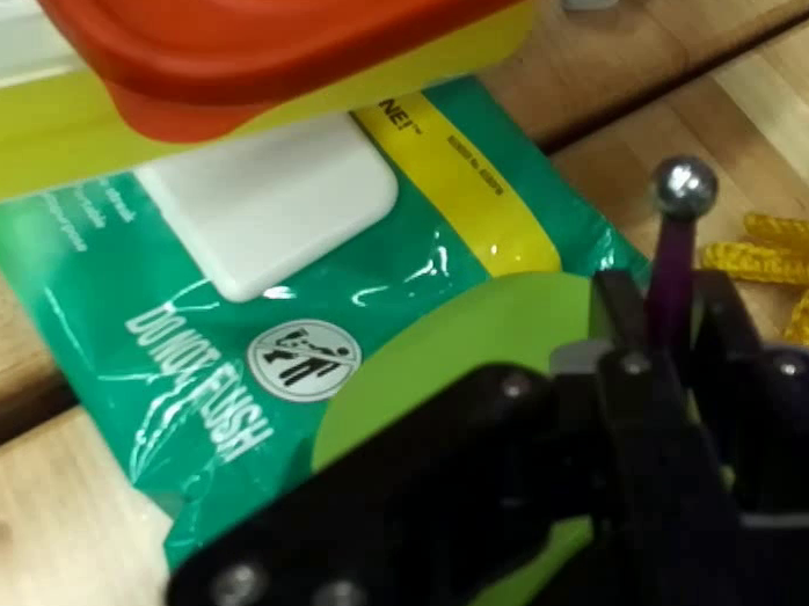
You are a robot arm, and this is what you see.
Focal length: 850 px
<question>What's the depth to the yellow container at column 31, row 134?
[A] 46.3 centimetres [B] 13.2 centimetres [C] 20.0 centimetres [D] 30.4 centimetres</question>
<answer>[C] 20.0 centimetres</answer>
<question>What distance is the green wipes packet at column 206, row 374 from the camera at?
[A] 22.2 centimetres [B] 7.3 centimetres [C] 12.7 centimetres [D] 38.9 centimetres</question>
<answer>[A] 22.2 centimetres</answer>
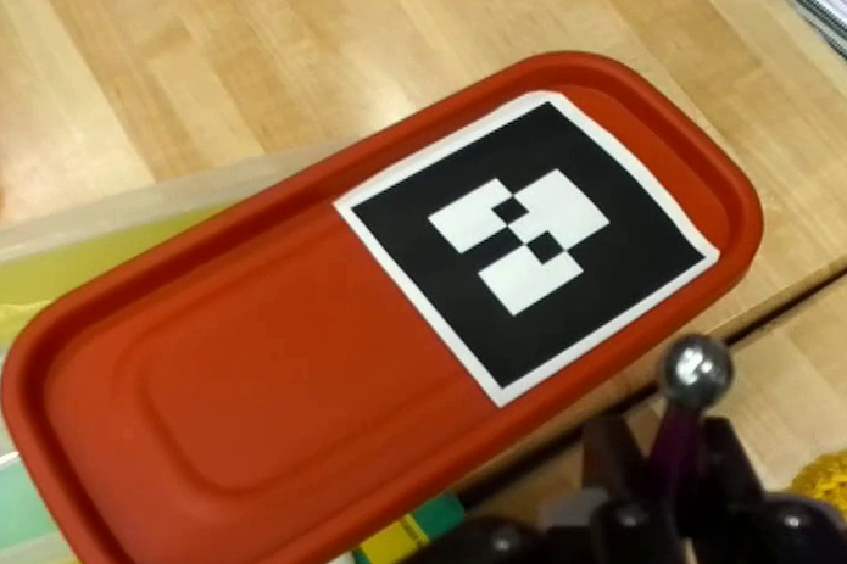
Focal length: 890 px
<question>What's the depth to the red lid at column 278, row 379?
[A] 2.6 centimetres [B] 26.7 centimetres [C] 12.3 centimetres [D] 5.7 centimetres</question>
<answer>[B] 26.7 centimetres</answer>
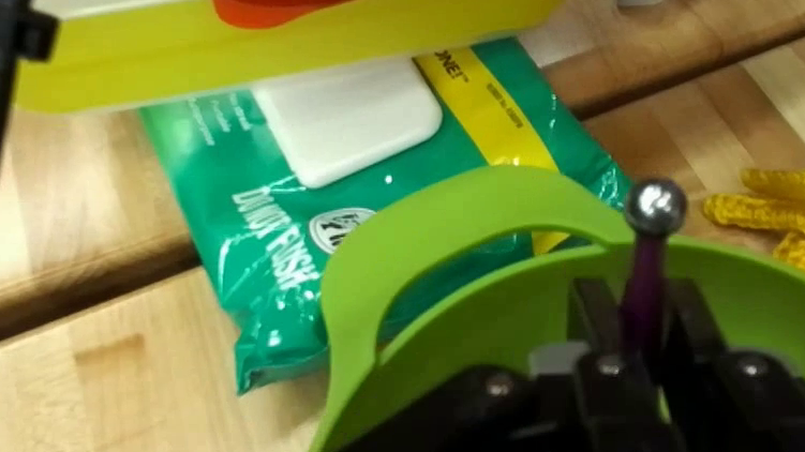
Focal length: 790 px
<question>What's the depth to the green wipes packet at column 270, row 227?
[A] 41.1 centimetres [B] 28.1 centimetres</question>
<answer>[B] 28.1 centimetres</answer>
